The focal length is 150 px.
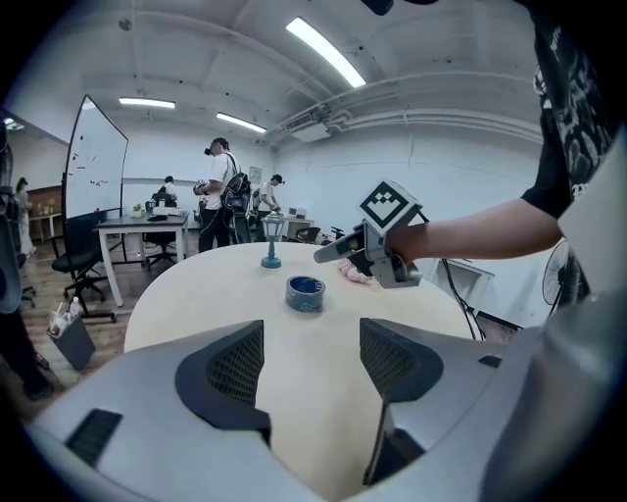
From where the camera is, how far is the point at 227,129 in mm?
3354

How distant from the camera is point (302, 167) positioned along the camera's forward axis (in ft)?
13.61

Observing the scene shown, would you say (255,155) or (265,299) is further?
(255,155)

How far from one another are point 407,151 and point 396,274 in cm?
324.3

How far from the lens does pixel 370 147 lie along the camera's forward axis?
271.7 centimetres

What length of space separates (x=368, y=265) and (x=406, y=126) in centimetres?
357.6

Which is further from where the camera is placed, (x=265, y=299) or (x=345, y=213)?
(x=345, y=213)

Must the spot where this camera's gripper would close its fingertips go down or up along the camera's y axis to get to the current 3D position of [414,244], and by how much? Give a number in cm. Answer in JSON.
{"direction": "up", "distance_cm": 6.2}

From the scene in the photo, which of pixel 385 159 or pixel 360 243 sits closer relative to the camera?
pixel 360 243

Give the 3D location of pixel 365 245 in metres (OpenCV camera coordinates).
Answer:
(0.078, -0.007, 0.212)

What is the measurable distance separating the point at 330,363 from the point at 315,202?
394.9cm

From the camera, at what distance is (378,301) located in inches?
15.03

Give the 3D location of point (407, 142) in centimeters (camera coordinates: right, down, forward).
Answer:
(180.5, -207.7, 219.5)

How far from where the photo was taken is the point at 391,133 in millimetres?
2367

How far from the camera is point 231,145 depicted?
3713 millimetres

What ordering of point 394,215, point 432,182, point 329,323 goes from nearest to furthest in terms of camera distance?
point 394,215 → point 329,323 → point 432,182

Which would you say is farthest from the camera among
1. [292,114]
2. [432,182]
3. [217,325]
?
[292,114]

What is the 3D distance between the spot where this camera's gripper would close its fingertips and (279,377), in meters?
0.14

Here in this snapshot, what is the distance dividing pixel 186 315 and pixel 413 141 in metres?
3.60

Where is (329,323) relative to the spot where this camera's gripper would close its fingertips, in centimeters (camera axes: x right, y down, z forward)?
(2.6, 9.4, 17.2)

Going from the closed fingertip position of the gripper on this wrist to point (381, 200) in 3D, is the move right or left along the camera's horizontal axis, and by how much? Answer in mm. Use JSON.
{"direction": "right", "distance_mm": 91}

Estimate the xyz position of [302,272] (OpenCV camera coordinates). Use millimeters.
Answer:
(-38, 75, 513)

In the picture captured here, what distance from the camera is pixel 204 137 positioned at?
9.912ft

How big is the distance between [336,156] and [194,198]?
4019 millimetres

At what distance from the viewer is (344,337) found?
9.69 inches

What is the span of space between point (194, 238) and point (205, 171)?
6.558 ft

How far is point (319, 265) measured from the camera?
23.68 inches
